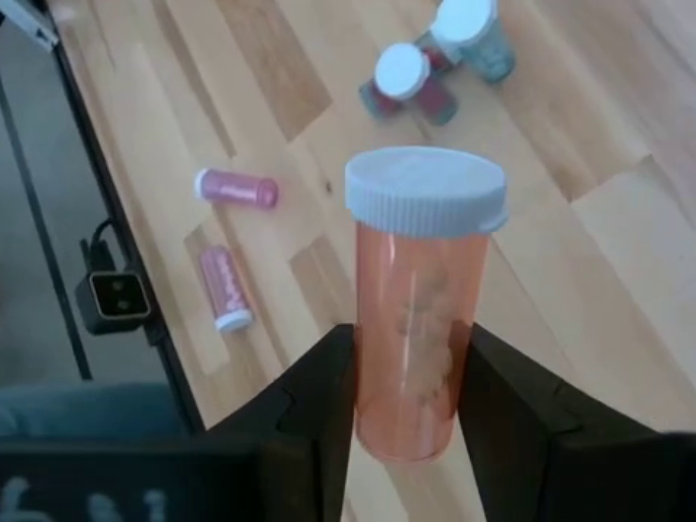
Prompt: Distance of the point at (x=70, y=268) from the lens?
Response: Approximately 195.2 centimetres

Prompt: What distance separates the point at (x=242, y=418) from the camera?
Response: Approximately 6.3 centimetres

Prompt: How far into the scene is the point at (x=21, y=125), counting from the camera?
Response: Approximately 218.1 centimetres

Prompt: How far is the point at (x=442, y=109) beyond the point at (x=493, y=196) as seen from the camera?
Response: Approximately 19.9 centimetres

